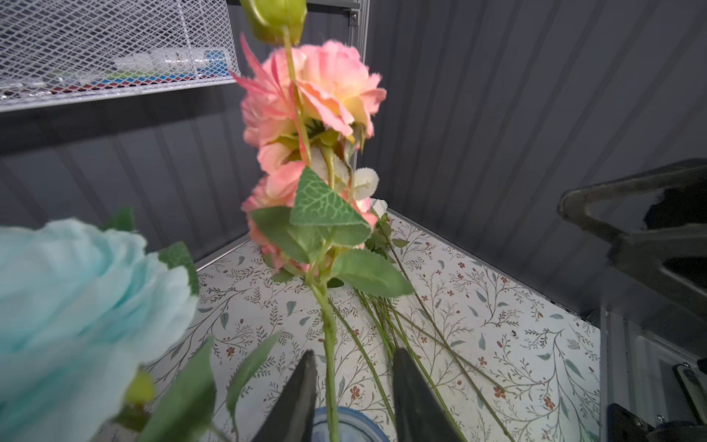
How far does point 186,166 lie from the point of view of this shot? No need to be exact. Spell it out.
Four hundred sixty-three millimetres.
Do you think point 91,37 or point 421,168 is closer to the camera?
Point 91,37.
Is the separation between point 197,104 and the camera under 210 millimetres? Write 1 for yes and 0 for no.
0
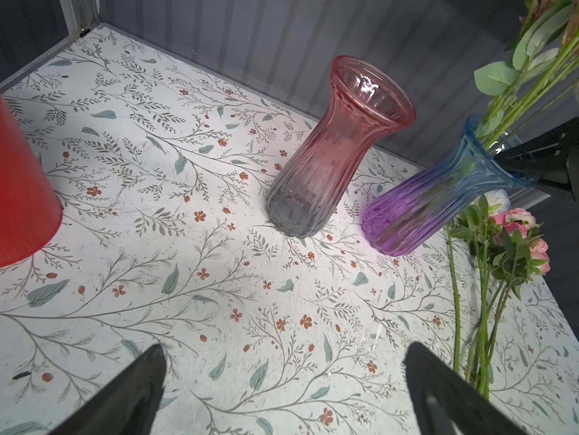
How far does point 320,339 lie from the point of view of this shot? No need to be exact. Spell it out.
Three hundred eighteen millimetres.
Do you think point 74,94 or point 215,59 is closer to the camera?
Point 74,94.
Is the separation between point 387,417 and the camera under 500 millimetres? Write 1 for yes and 0 for no.
1
